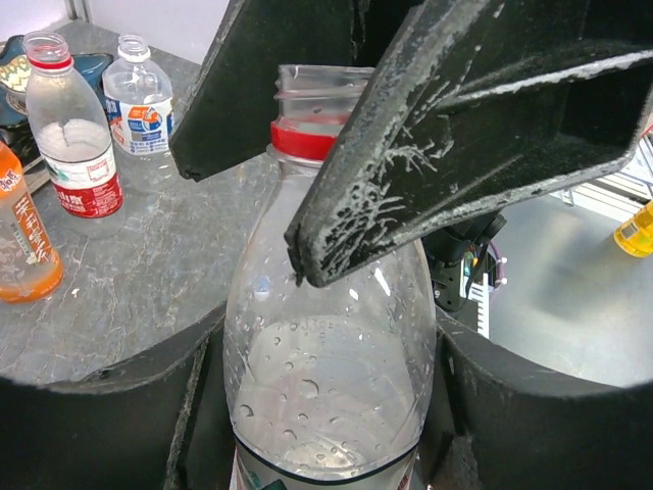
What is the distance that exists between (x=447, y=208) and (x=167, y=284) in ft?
1.448

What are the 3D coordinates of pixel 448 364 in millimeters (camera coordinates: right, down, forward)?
(26, 27, 90)

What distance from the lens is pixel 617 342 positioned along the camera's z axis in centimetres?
57.3

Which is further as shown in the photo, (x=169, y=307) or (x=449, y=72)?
(x=169, y=307)

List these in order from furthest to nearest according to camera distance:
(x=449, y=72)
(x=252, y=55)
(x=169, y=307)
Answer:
(x=169, y=307) > (x=252, y=55) > (x=449, y=72)

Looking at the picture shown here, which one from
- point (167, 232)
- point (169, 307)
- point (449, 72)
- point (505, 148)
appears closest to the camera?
point (449, 72)

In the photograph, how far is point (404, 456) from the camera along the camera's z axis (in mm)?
96

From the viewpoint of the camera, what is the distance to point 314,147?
8.5cm

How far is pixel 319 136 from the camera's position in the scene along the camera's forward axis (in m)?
0.084

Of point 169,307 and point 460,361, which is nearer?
point 460,361

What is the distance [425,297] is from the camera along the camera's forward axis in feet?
0.323

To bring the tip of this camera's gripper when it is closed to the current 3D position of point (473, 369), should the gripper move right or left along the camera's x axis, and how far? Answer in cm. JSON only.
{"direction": "right", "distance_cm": 2.9}

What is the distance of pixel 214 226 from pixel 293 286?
465mm

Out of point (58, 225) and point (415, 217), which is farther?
point (58, 225)

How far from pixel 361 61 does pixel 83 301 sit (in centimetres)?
42.2

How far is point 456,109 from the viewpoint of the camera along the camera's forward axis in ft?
0.229

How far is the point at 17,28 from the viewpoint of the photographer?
26.67 inches

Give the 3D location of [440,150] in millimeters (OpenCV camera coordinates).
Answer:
(19, -17, 72)

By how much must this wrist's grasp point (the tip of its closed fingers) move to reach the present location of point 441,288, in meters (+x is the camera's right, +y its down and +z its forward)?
(0.150, 0.039, 0.396)

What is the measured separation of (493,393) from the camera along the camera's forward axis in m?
0.065

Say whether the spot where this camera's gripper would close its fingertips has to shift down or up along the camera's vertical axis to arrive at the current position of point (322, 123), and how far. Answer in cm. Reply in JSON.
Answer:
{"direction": "up", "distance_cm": 4.5}

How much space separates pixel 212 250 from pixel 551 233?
1.871ft

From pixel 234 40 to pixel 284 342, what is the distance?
3.01 inches

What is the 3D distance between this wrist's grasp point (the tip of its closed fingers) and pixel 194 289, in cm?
35.7

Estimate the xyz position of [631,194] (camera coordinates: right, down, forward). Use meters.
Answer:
(0.632, -0.110, 0.837)

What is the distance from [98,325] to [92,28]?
2.047 feet

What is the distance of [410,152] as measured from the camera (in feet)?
0.221
